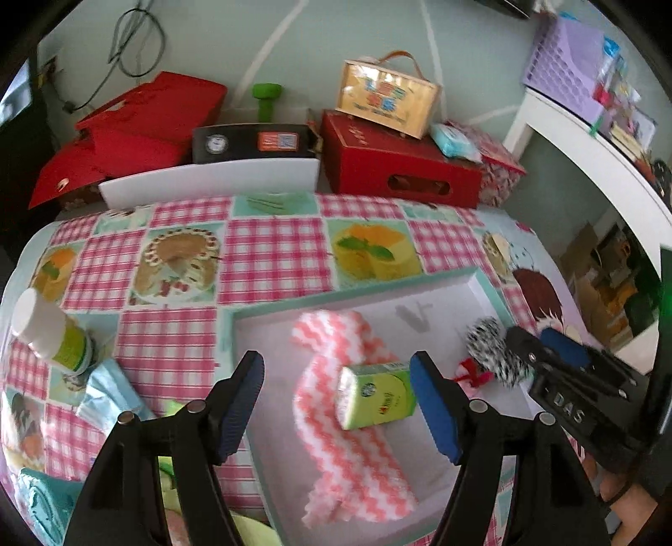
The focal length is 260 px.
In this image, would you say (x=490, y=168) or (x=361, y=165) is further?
(x=490, y=168)

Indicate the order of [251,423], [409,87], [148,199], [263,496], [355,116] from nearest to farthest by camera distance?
[263,496] < [251,423] < [148,199] < [409,87] < [355,116]

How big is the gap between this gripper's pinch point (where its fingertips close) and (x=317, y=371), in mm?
63

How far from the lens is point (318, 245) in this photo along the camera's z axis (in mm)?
306

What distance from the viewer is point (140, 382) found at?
18.3 cm

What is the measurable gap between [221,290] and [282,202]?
6.14 inches

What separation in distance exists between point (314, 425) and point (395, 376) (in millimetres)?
69

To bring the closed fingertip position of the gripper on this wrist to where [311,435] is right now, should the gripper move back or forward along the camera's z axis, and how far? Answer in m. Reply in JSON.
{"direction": "forward", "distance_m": 0.034}

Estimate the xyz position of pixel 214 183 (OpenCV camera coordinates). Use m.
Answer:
(-0.191, -0.167, 0.353)

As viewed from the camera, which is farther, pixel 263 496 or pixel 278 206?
pixel 278 206

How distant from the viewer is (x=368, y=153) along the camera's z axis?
407 mm

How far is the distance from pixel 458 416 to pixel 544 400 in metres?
0.081

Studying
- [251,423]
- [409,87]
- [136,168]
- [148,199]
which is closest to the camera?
[251,423]

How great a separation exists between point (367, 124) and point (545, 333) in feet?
1.714

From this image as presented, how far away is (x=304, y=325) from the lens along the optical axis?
215mm

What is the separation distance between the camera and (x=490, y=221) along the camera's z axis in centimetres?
41.0

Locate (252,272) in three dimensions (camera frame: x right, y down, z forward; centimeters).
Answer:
(-9.0, -1.8, 27.2)

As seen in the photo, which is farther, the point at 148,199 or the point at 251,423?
the point at 148,199

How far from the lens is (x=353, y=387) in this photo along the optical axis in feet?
0.546

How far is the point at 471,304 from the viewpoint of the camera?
29.0 centimetres

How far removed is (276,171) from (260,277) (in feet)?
0.638

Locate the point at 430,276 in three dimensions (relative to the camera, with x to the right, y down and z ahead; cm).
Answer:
(10.6, -1.4, 27.1)

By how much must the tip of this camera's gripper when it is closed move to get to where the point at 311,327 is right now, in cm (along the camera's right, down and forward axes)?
(-1.9, -0.3, 7.9)

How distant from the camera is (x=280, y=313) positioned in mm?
230

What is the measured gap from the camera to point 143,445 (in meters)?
0.048

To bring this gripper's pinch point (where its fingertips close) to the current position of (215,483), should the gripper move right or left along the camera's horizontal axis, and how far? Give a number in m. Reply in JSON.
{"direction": "left", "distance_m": 0.027}
